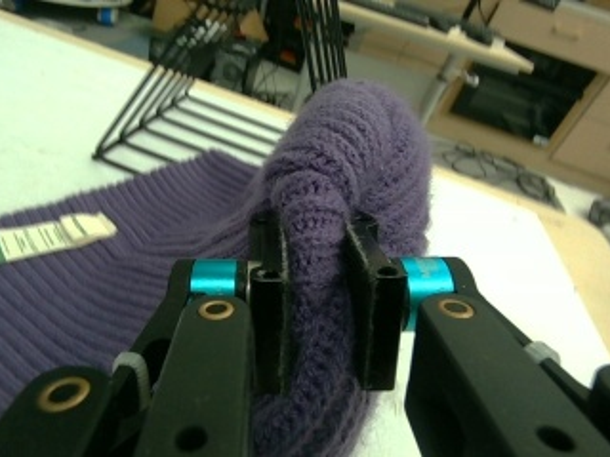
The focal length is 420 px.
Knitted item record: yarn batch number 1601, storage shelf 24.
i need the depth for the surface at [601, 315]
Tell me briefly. Roughly 376 mm from the viewpoint.
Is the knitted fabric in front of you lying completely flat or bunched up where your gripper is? It is bunched up between the gripper's fingers.
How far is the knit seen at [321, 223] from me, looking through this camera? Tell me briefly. About 98 mm from the camera.
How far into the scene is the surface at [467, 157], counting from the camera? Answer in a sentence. It's 2528 mm away.
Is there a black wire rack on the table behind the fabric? Yes, a black wire rack is standing on the table behind the fabric.
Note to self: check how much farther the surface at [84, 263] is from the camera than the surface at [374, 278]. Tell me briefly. Just about 118 mm.
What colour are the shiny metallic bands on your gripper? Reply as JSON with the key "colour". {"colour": "turquoise"}
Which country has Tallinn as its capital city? Estonia
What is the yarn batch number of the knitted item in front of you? The knitted item's yarn batch number is 1601.
